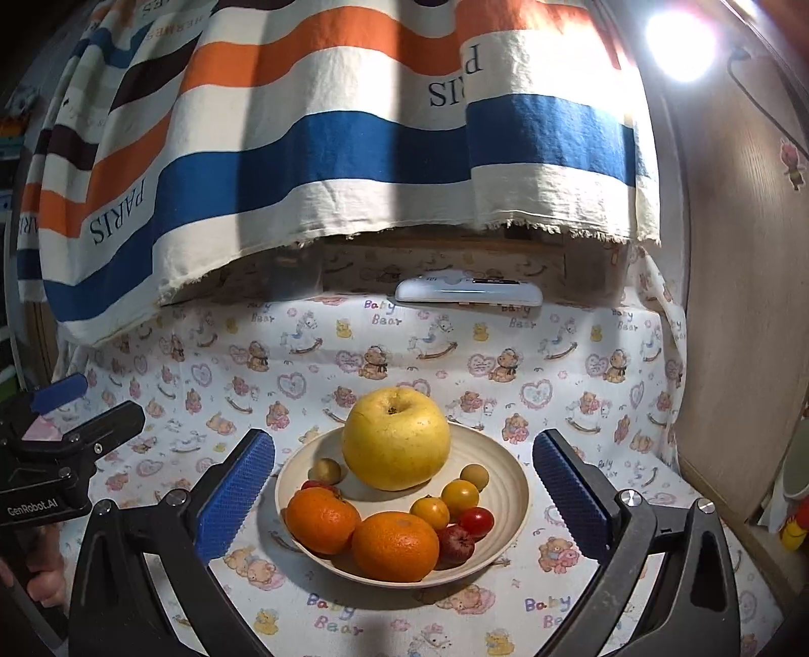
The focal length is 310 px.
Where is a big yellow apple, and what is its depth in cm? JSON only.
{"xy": [394, 432], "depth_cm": 21.1}
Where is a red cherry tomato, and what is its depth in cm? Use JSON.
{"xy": [479, 521], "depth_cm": 17.8}
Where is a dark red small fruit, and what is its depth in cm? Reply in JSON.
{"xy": [456, 542], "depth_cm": 16.0}
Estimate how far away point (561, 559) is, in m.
0.15
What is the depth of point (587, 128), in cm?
17.8
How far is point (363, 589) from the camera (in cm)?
14.6
